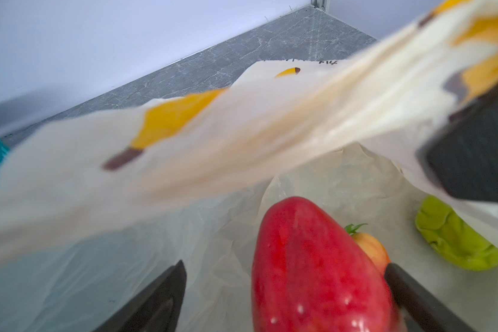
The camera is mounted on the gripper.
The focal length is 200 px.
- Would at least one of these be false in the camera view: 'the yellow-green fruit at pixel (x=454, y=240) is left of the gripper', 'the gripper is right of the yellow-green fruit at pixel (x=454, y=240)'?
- Yes.
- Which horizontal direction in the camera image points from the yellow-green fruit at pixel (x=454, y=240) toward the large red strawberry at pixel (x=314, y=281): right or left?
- Left.
